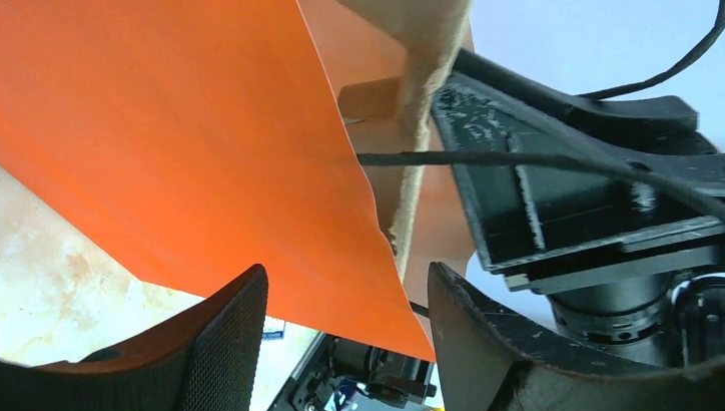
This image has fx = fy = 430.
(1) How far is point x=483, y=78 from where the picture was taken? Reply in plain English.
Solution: In camera coordinates, point x=483, y=78 has a depth of 184 millimeters.
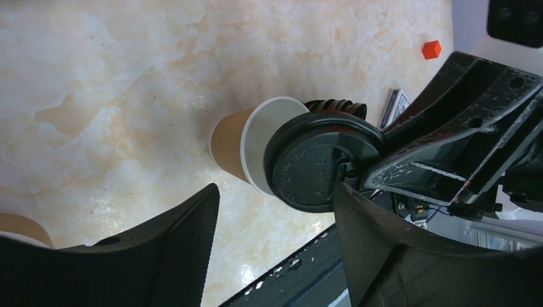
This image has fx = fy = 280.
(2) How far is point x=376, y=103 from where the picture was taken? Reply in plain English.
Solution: In camera coordinates, point x=376, y=103 has a depth of 483 millimeters.
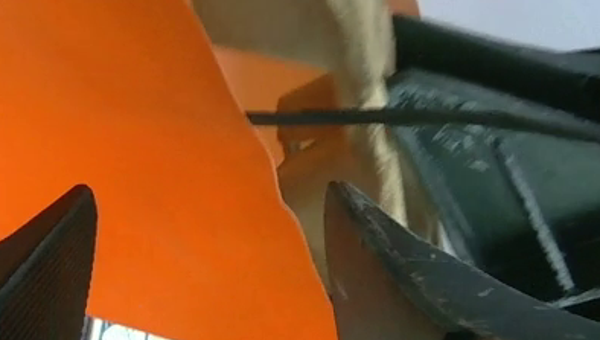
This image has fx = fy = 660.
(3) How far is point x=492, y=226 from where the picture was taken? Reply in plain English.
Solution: In camera coordinates, point x=492, y=226 has a depth of 203 millimeters.
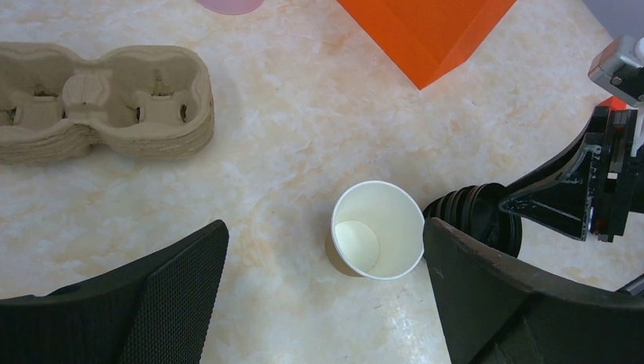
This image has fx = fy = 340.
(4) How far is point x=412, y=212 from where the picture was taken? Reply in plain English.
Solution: In camera coordinates, point x=412, y=212 has a depth of 312 millimeters.
